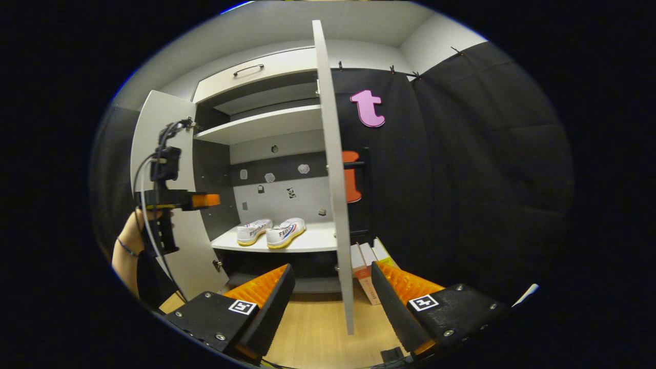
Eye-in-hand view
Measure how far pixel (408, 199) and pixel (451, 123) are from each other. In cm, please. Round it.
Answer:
59 cm
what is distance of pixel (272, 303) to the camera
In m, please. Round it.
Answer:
0.08 m
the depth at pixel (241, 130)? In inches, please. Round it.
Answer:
20 in
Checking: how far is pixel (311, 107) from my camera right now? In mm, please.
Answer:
430 mm
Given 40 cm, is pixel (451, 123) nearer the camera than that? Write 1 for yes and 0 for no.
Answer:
0
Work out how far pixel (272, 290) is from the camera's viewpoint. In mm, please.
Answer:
94 mm
